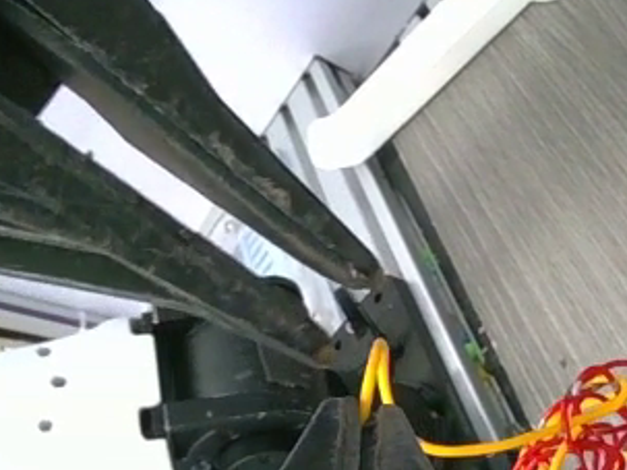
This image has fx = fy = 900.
excess range of pixel 491,313 relative to pixel 402,421 ... 12.0 inches
pixel 594,230-pixel 371,274 closer to camera ... pixel 371,274
viewer distance to pixel 44,286 ... 28.2 inches
pixel 243,210 depth from viewpoint ... 5.7 inches
